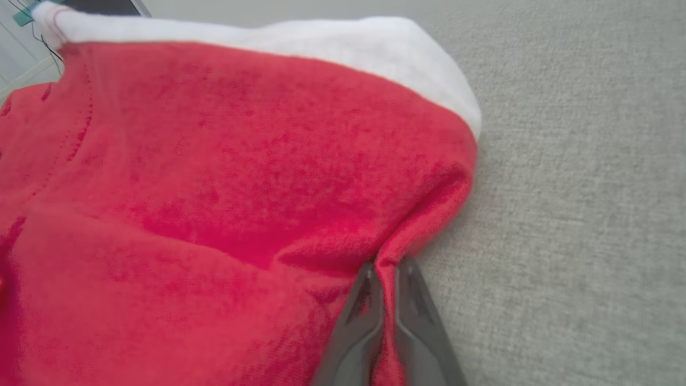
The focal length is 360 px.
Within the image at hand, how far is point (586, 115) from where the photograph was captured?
0.116 meters

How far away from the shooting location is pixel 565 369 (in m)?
0.067

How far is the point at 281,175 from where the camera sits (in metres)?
0.101

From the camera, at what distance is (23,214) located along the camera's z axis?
0.128 metres

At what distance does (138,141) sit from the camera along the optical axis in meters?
0.118

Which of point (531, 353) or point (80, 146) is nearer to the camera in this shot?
point (531, 353)

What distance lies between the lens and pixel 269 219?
10.3 cm

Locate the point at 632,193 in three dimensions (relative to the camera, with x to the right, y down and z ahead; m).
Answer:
(0.078, -0.001, 0.089)

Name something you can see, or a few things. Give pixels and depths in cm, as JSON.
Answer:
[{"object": "red cloth", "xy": [209, 236], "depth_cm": 10.7}]

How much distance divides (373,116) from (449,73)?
0.096ft

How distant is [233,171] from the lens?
105 mm

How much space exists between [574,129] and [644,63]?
0.044 metres

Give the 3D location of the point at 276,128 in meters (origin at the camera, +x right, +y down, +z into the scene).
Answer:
(-0.018, -0.017, 0.102)

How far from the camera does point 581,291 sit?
0.077 metres

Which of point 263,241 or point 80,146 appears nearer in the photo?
point 263,241

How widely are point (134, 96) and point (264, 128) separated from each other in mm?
45

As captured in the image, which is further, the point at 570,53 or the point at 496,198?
the point at 570,53
